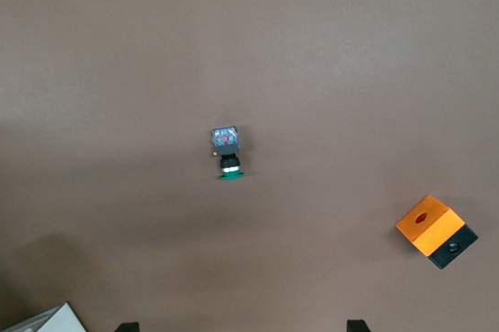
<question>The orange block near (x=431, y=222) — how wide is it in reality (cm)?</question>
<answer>6.9 centimeters</answer>
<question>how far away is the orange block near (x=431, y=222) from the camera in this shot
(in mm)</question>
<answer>500 millimeters</answer>
